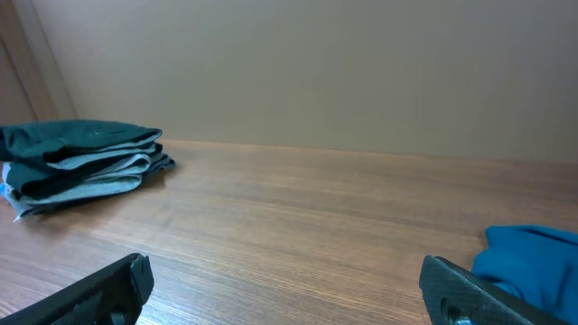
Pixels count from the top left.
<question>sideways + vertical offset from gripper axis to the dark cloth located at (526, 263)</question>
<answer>The gripper should go 233 mm to the right and 136 mm down.</answer>
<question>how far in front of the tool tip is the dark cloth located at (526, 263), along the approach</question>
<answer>That'd be 145 mm.</answer>
